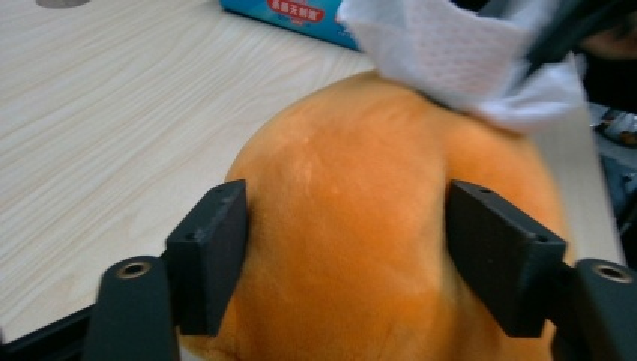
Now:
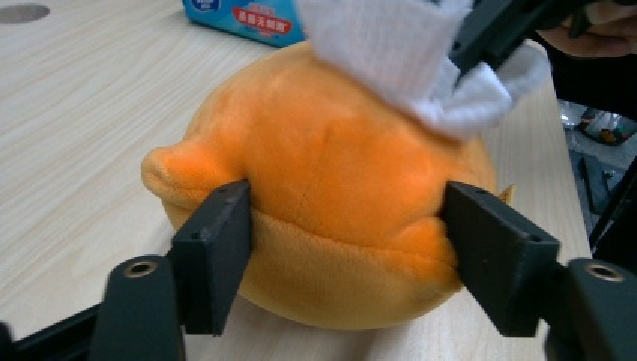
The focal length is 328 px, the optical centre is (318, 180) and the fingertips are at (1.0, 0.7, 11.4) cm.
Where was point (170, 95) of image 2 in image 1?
[209, 77]
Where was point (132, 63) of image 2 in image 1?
[172, 47]
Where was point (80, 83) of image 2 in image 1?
[123, 64]
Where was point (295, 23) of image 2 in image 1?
[327, 11]
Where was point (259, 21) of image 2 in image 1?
[291, 9]
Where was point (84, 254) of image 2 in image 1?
[139, 217]
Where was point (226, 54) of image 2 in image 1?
[259, 41]
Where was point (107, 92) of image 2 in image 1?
[149, 73]
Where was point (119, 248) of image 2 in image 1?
[170, 213]
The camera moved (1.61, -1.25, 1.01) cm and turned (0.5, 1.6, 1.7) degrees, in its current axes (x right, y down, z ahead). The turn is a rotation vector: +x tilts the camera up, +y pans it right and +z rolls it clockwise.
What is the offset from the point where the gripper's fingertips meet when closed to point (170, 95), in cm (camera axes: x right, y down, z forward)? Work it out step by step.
Same point in image 1: (209, 77)
Lens distortion: small
Without the rotation = (209, 77) rotated by (-0.5, -1.6, -1.7) degrees = (196, 83)
Disparity in x = 196 - 170 = 26 px
Pixels from centre = 196 - 318 = -122 px
Depth = (focal length * move right - pixels from centre * move ahead) / disparity = (328 * 1.61 - (-122) * 1.01) / 26 = (528.08 - (-123.22)) / 26 = 651.3 / 26 = 25.0 cm
Right of the camera: about -11.4 cm
Down from the camera: about -6.6 cm
Offset = (right, down, depth) - fingertips = (-11.4, -6.6, 25.0) - (1.0, 0.7, 11.4) = (-12.4, -7.3, 13.6) cm
Between the fingers? no
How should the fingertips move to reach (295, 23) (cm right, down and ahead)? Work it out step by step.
Same point in image 1: (327, 11)
Lens distortion: small
Without the rotation = (327, 11) rotated by (-0.5, -1.6, -1.7) degrees = (313, 15)
Disparity in x = 313 - 295 = 18 px
Pixels from centre = 313 - 318 = -5 px
Depth = (focal length * move right - pixels from centre * move ahead) / disparity = (328 * 1.61 - (-5) * 1.01) / 18 = (528.08 - (-5.05)) / 18 = 533.13 / 18 = 29.6 cm
Right of the camera = (x - centre x) * depth / focal length = (295 - 318) * 29.6 / 328 = -2.1 cm
Down from the camera = (y - centre y) * depth / focal length = (23 - 180) * 29.6 / 328 = -14.2 cm
Offset = (right, down, depth) - fingertips = (-2.1, -14.2, 29.6) - (1.0, 0.7, 11.4) = (-3.1, -14.9, 18.2) cm
Between the fingers? no
